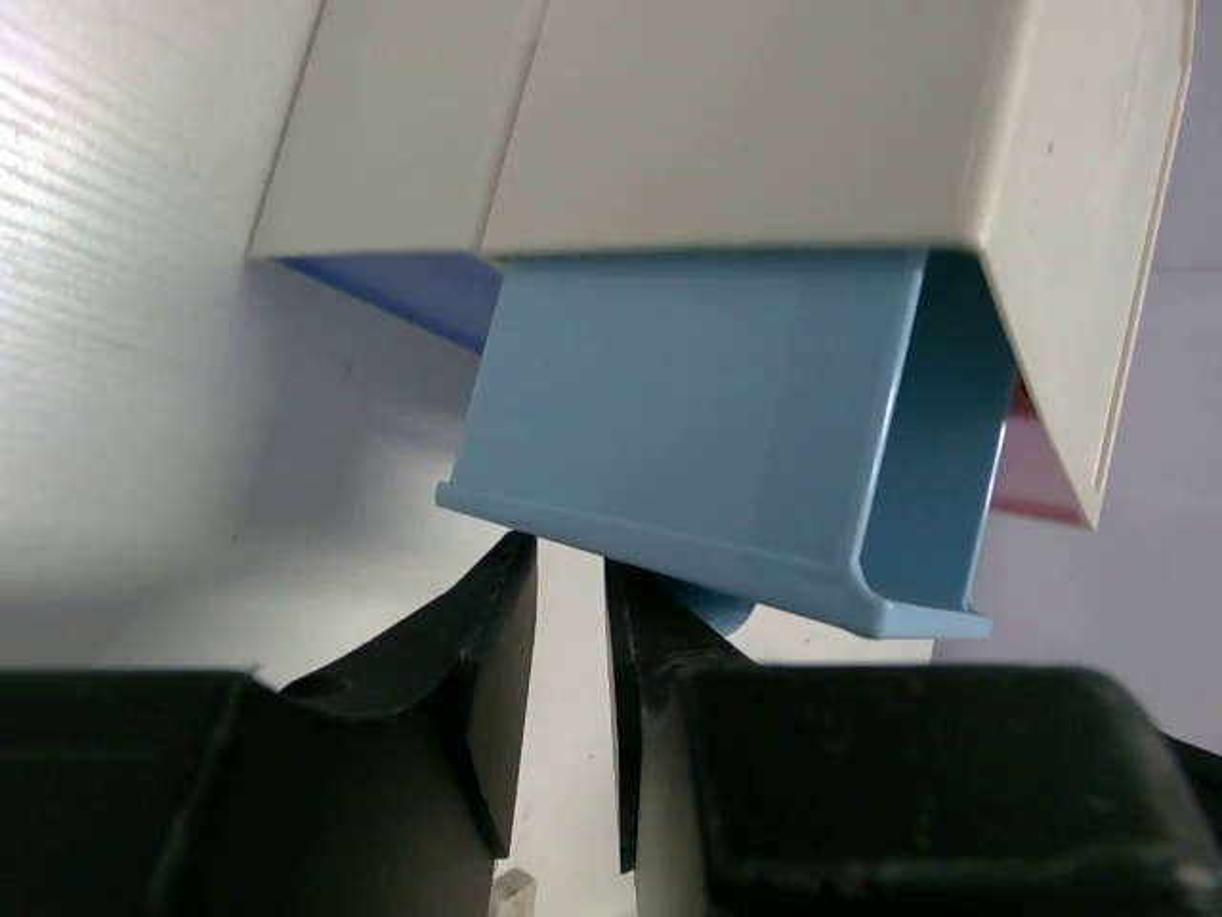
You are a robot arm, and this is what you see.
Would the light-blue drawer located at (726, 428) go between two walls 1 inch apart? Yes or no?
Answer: no
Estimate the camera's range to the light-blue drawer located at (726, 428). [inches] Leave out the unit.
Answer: 4.1
